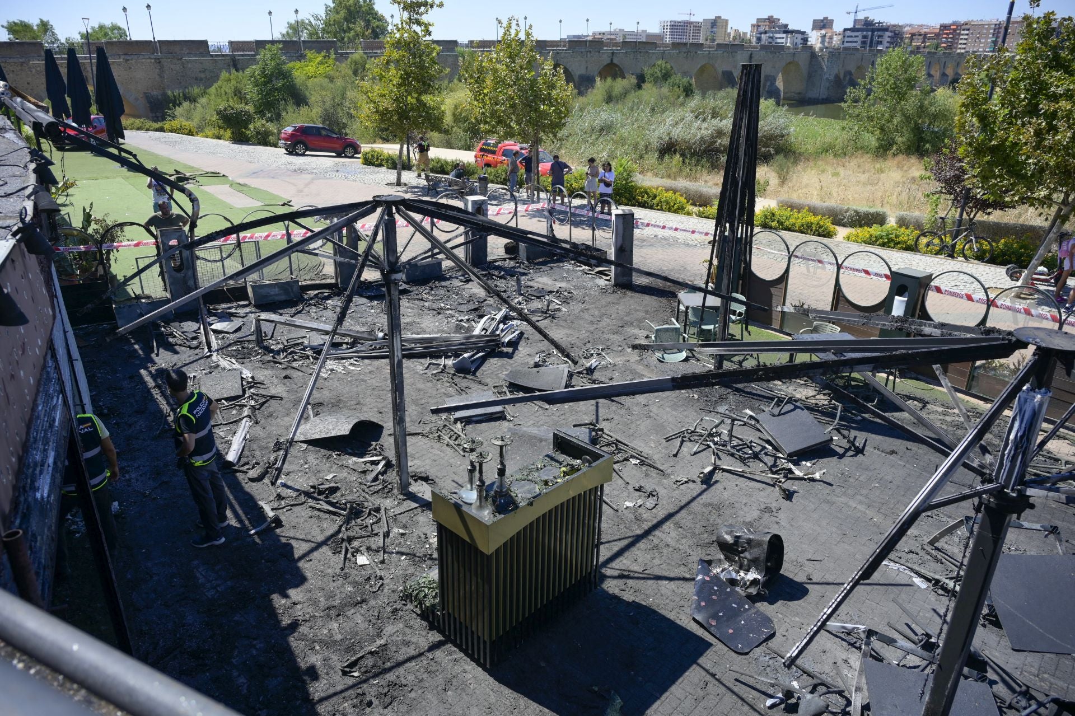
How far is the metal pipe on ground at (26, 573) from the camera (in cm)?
294.5
